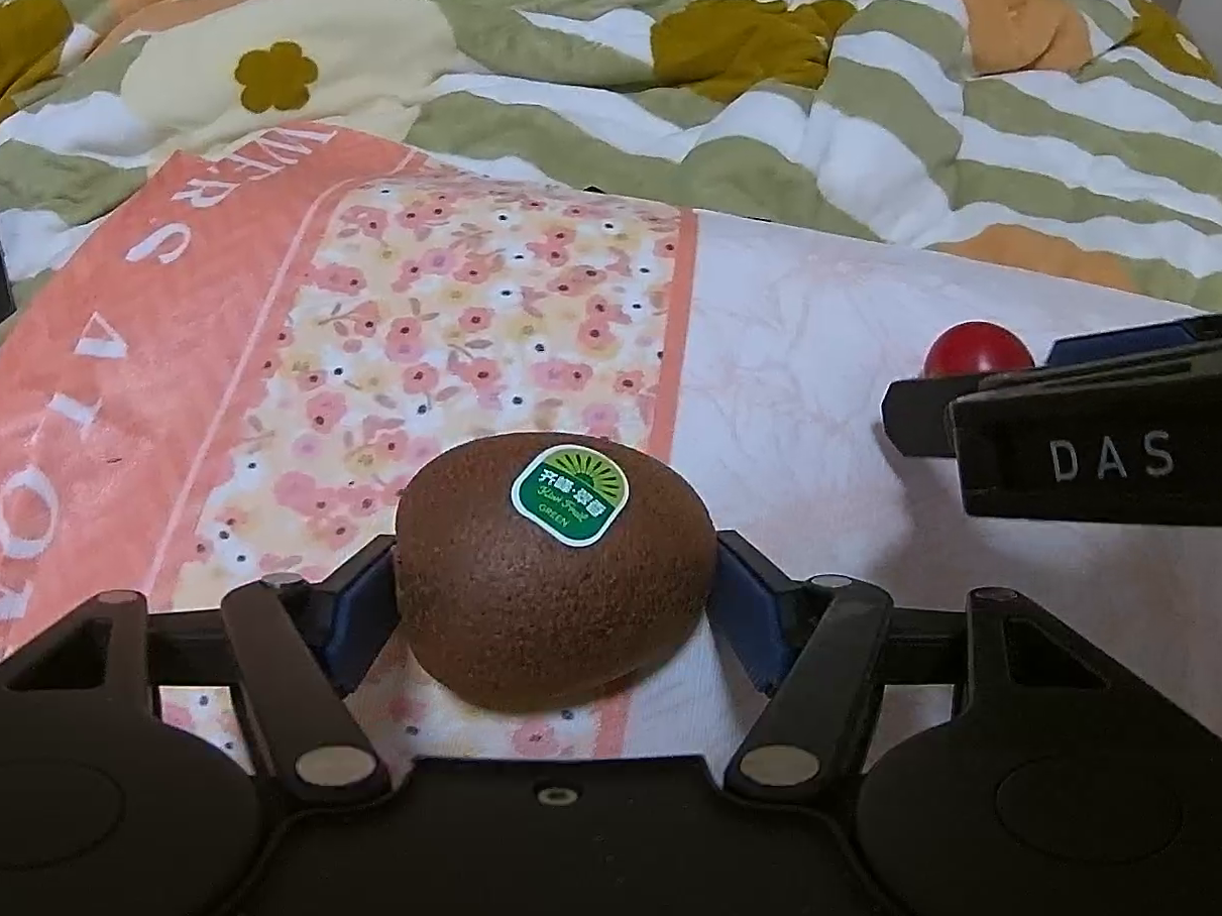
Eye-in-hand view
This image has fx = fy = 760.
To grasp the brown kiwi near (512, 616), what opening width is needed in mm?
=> 57
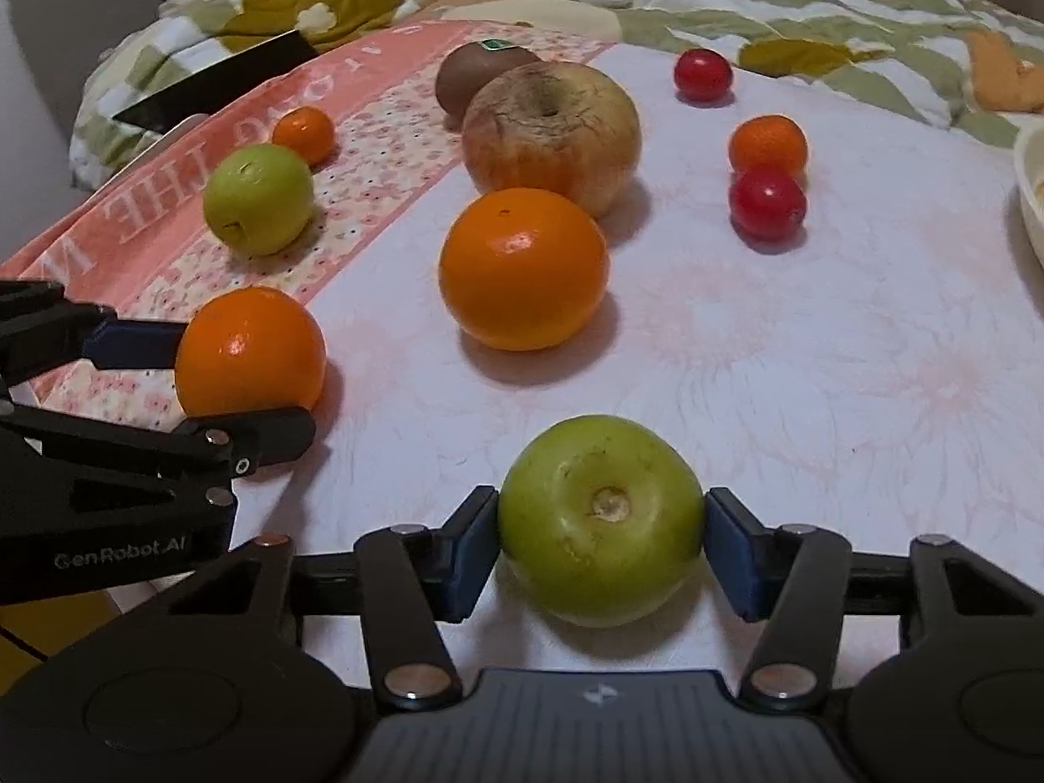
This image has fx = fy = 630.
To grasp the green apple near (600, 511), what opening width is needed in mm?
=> 44
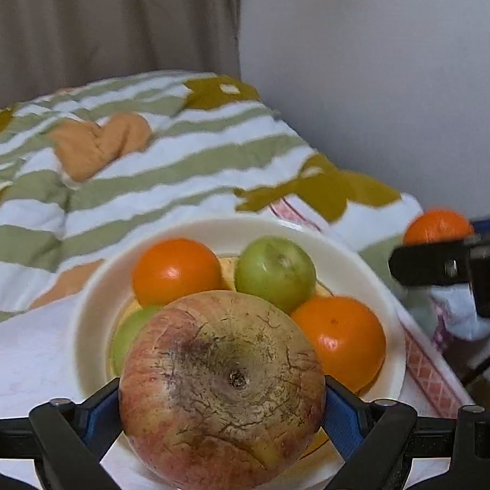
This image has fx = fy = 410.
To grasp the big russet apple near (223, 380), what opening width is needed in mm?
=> 61
